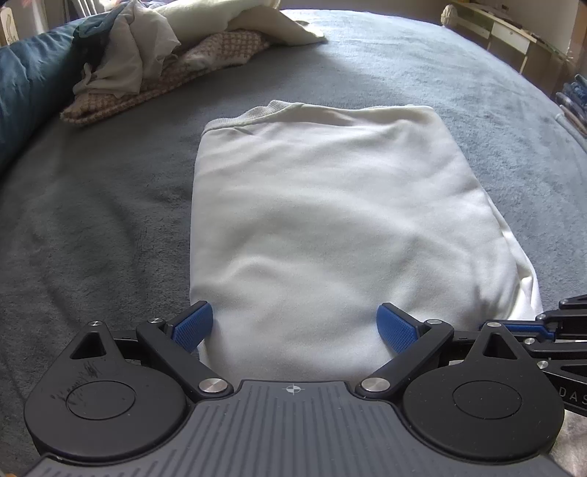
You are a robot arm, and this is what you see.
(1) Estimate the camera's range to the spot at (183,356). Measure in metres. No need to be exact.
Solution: approx. 0.07 metres
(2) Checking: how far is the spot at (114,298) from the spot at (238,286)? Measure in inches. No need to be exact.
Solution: approx. 4 inches
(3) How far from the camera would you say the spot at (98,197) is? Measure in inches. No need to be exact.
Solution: approx. 9 inches
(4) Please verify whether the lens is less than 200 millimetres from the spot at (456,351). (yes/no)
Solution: yes
